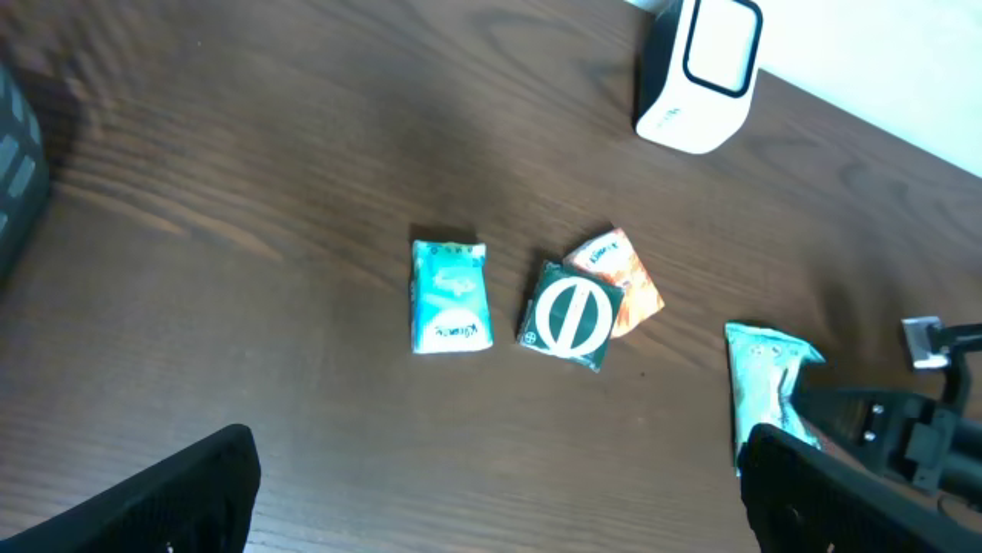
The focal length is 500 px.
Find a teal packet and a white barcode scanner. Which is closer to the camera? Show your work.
Teal packet: pixel (448, 297), depth ~ 33.1 cm
White barcode scanner: pixel (701, 71), depth ~ 41.6 cm
Depths: 33.1 < 41.6
Closer: teal packet
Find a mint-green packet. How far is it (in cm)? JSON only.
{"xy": [760, 386], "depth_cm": 42.2}
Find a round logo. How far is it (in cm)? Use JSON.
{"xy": [568, 314], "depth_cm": 35.8}
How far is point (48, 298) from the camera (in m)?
0.28
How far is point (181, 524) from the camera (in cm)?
7.5
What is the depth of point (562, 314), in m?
0.36
